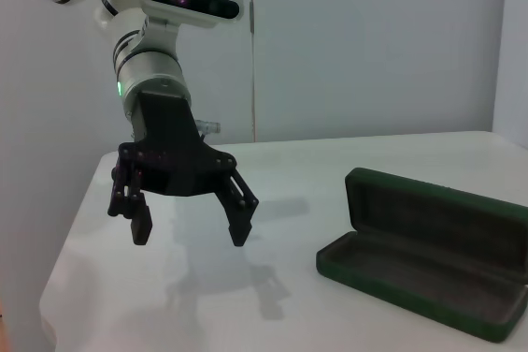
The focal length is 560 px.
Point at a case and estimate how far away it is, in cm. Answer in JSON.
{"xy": [447, 254], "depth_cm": 50.2}
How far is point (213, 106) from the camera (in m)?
0.832
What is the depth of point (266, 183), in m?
0.699
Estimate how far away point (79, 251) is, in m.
0.534
